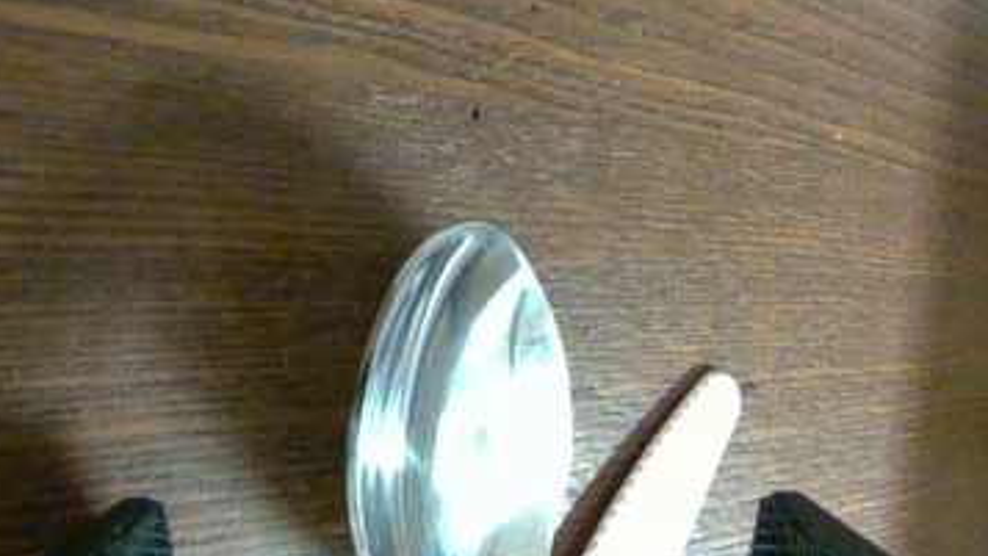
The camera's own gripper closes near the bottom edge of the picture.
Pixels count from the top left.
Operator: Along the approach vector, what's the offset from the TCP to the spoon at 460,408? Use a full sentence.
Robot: To be level with the spoon at 460,408, the gripper must still advance 1 cm.
